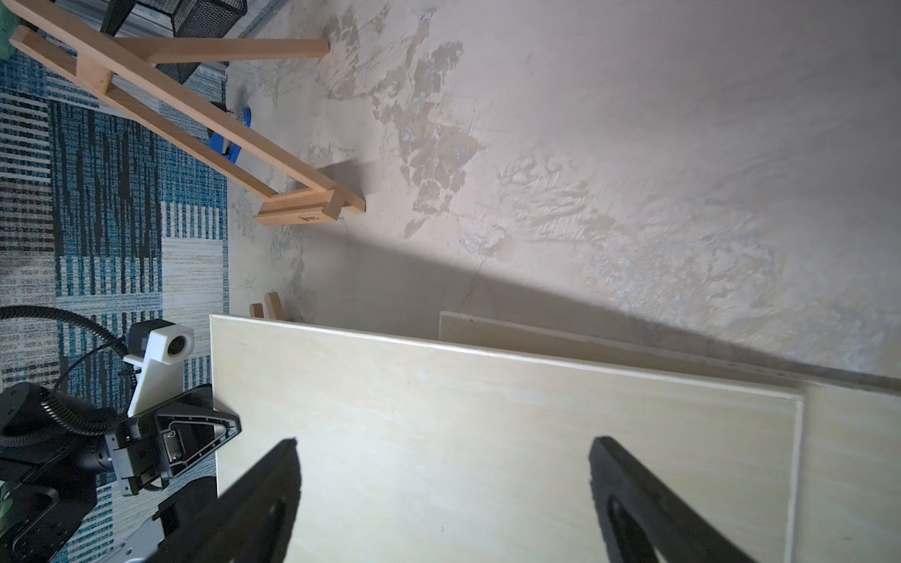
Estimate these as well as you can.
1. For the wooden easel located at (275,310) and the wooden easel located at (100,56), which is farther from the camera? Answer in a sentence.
The farther one is the wooden easel located at (275,310).
